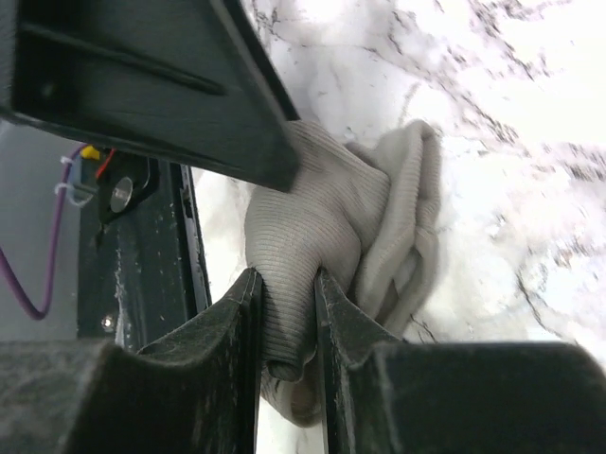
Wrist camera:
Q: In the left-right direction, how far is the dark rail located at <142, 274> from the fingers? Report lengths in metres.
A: For the dark rail located at <142, 274>: 0.111 m left.
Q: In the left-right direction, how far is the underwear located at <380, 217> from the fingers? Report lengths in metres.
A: For the underwear located at <380, 217>: 0.036 m right.
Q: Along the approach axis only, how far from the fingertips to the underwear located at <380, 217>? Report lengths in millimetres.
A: Approximately 19 mm.
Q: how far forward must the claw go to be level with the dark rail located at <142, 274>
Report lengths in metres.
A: 0.065 m along the approach axis.
